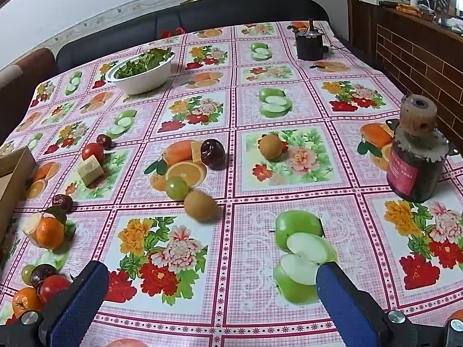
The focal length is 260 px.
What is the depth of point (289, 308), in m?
0.152
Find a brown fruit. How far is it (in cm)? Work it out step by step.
Position in the image: (270, 145)
Edge pixels: (266, 134), (274, 159)
Apparent size = sqrt((274 - 266)^2 + (159 - 134)^2) = 26 px
Real size ≈ 2.8 cm
Depth = focal length * real size / apparent size = 260 * 2.8 / 26 = 28.0 cm
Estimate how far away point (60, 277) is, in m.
0.182
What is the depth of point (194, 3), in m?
1.306
